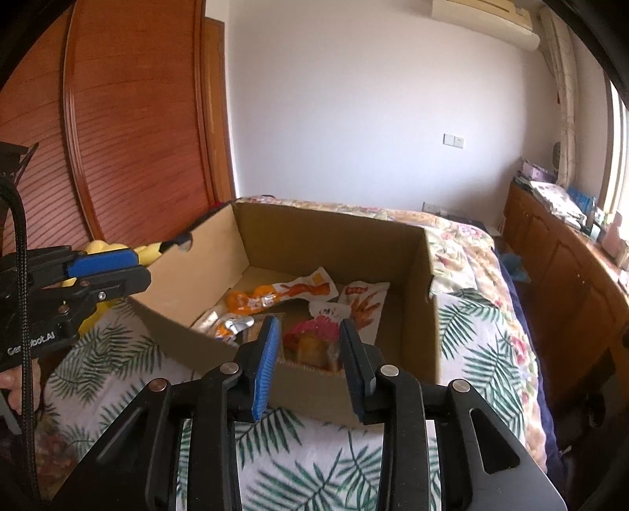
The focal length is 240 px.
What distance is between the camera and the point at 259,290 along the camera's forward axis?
0.361 m

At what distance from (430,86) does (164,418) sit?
2.038 m

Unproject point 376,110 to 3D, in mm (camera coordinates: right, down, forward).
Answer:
(521, -1144, 1528)

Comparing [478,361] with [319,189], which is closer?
[478,361]

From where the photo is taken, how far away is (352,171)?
6.190 feet

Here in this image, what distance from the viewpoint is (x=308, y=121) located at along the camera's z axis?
1.746 metres

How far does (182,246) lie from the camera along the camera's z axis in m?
0.287

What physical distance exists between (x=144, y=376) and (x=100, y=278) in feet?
0.729

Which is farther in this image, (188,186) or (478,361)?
(188,186)

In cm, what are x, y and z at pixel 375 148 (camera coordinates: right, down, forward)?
(52.8, -88.7, 171.1)

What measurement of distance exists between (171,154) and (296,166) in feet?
4.196

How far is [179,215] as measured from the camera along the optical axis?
1025 millimetres

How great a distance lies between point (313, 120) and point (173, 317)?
6.253 ft

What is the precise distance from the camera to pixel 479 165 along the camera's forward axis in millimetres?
1455

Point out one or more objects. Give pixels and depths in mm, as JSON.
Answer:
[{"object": "open brown cardboard box", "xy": [334, 244], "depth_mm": 358}, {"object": "pink packet", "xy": [315, 328], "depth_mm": 289}, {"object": "crinkly snack packets", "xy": [299, 293], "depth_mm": 357}]

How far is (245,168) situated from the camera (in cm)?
217.2

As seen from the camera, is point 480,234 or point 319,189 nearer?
point 480,234

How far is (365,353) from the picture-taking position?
92 mm
